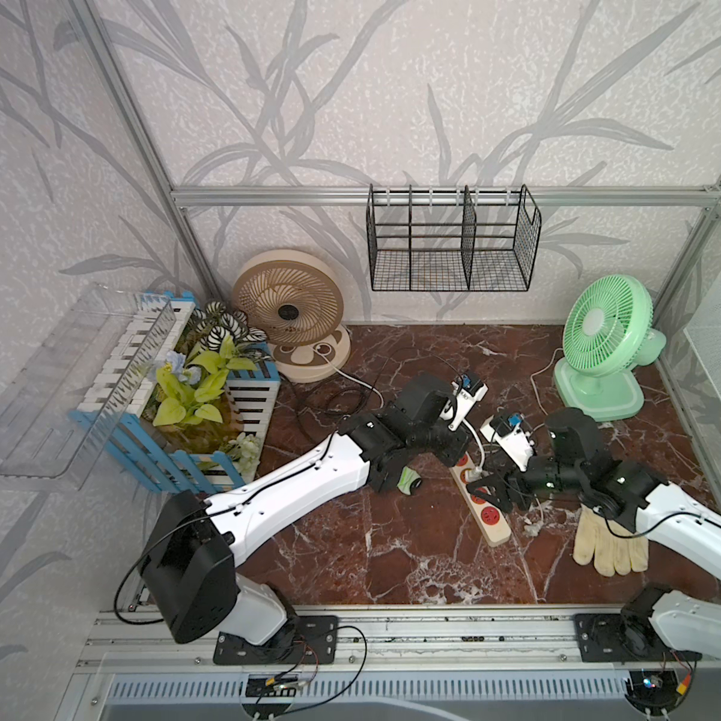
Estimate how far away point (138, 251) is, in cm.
89.1
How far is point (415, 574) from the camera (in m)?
0.821
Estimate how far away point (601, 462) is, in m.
0.612
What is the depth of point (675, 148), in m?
0.910
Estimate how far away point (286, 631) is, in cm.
65.3
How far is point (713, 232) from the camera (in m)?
1.011
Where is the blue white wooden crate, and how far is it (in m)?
(176, 402), 0.756 m
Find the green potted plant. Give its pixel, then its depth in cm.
(188, 386), 81.4 cm
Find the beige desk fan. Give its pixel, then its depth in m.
(292, 300), 0.938 m
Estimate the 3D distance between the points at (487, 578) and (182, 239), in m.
0.981
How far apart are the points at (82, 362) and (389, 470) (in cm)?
57.3
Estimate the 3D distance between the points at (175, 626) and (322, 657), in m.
0.395
